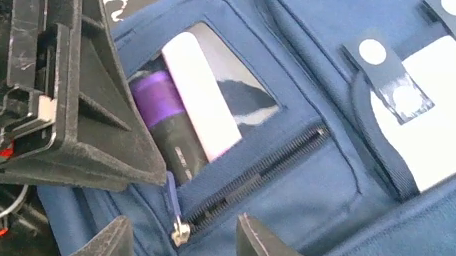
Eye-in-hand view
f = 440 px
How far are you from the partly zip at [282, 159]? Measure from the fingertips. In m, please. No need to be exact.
That's about 0.11 m.
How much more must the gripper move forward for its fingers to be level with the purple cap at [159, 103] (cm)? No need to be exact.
Something like 12 cm.
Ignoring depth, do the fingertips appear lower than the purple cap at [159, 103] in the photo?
Yes.
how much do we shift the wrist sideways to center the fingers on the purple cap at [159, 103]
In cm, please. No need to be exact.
Looks like 1 cm left.
